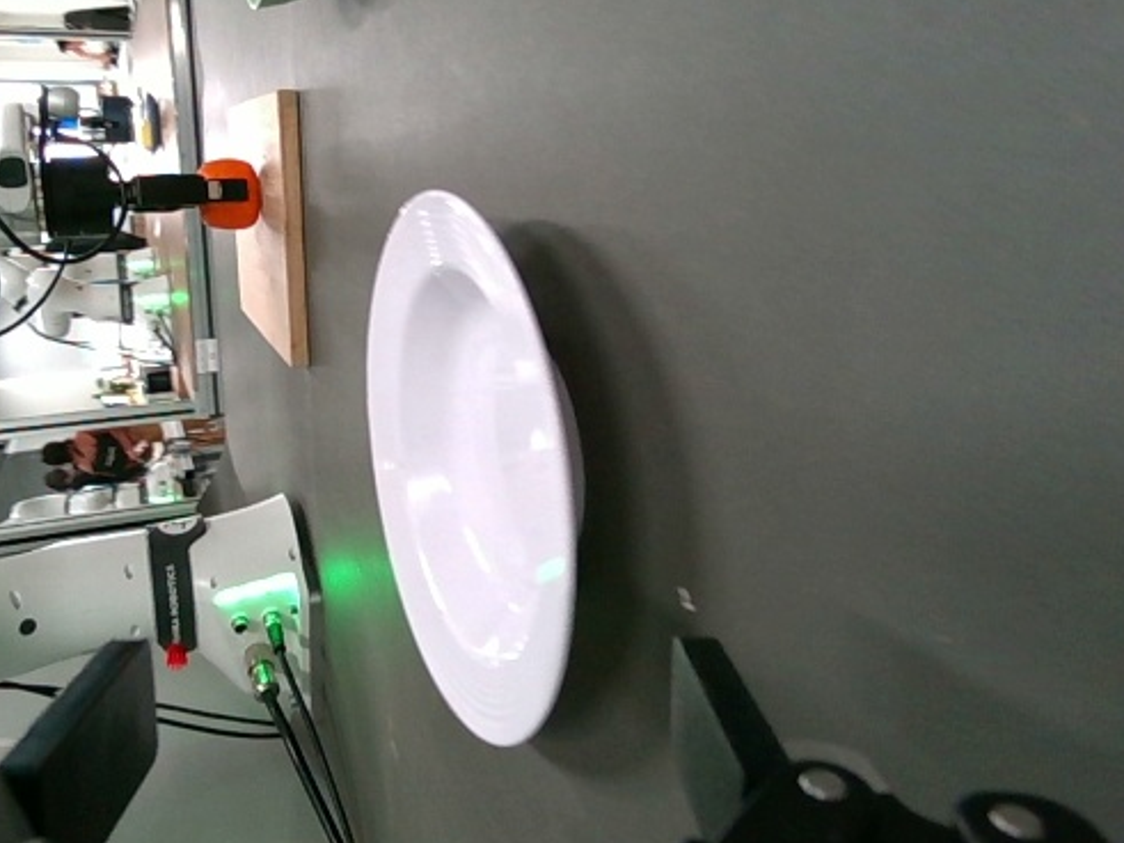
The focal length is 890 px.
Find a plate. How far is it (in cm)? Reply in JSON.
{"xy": [472, 422], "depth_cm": 39.4}
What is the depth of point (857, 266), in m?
0.20
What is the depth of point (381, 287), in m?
0.42
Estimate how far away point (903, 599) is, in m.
0.19
